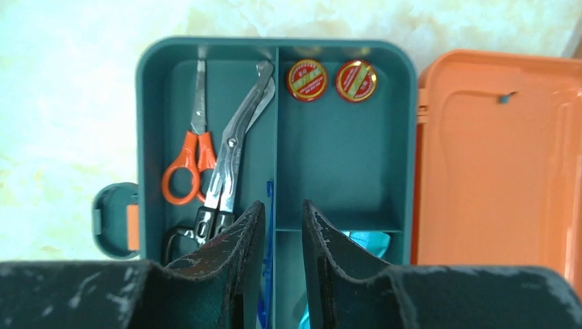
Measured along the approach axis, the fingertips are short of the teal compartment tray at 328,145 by 5cm.
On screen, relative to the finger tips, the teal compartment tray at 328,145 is higher.
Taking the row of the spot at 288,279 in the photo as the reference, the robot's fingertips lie above it.
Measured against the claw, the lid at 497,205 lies right.
